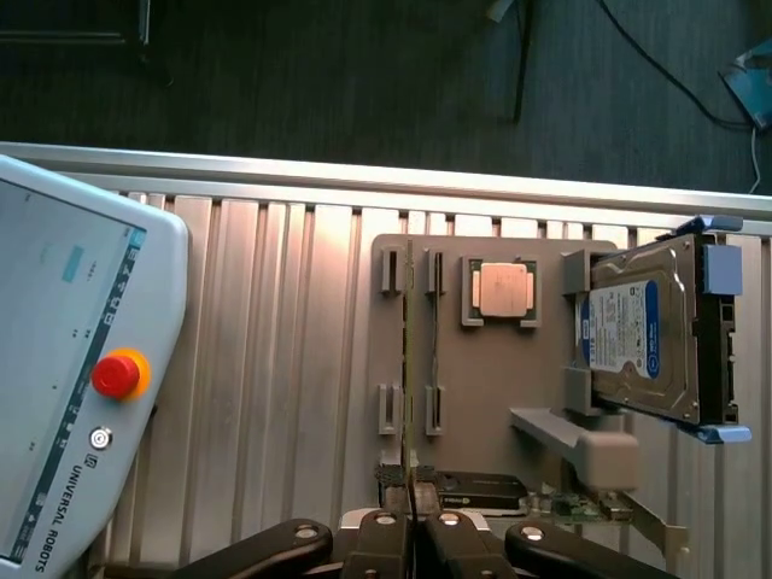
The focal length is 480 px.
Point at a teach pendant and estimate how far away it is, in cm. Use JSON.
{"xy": [72, 386], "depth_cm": 35.4}
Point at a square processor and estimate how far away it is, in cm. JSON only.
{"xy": [503, 290], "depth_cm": 38.1}
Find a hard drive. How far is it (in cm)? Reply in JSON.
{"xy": [645, 325], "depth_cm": 28.8}
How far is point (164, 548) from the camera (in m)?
0.38
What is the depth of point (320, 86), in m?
1.29
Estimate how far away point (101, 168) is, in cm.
40.4
